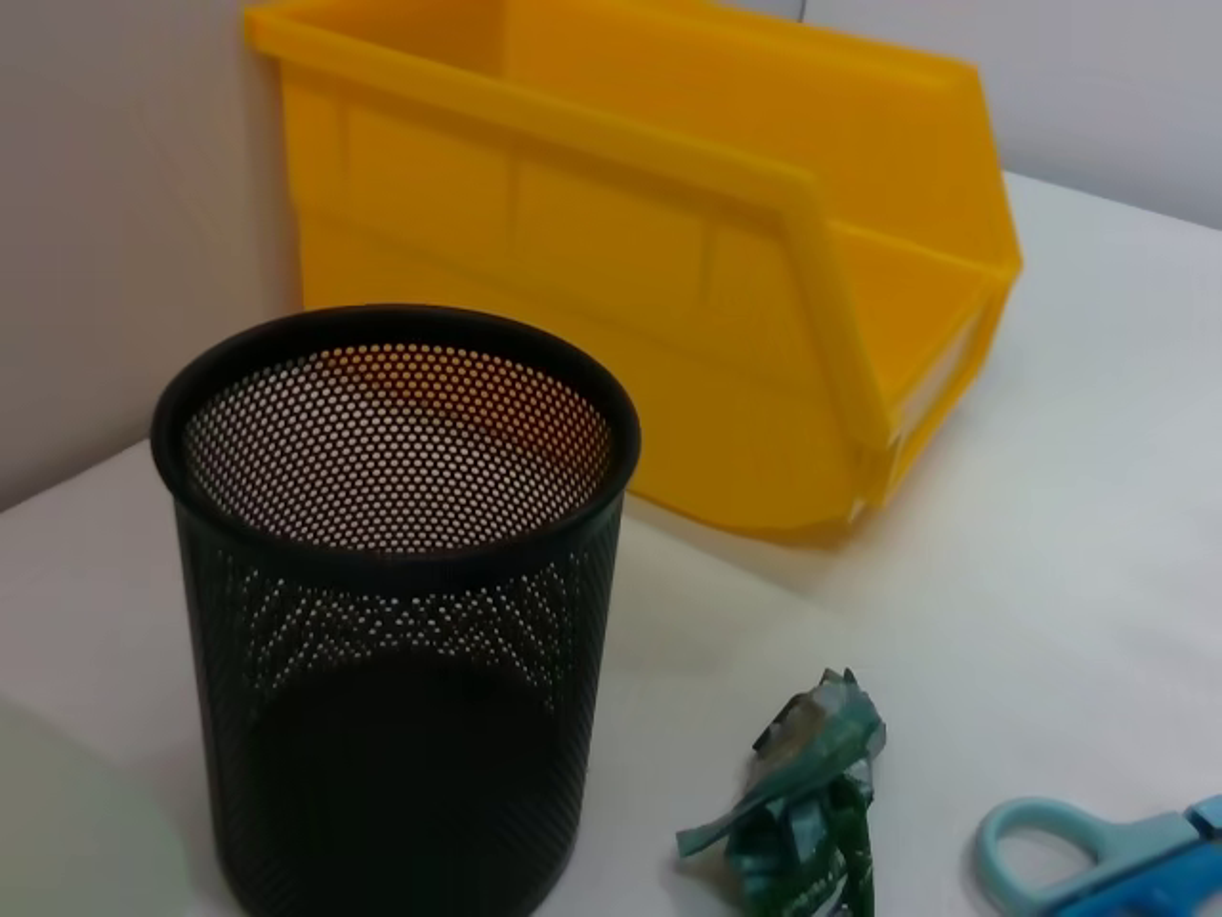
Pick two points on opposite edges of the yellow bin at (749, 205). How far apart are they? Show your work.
Actual span ≈ 23.6 cm
Opposite edges: (289, 161), (993, 331)
Span in the image = sqrt((993 - 289)^2 + (331 - 161)^2) = 724 px
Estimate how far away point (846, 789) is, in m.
0.256
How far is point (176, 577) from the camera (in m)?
0.317
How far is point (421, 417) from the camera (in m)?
0.247
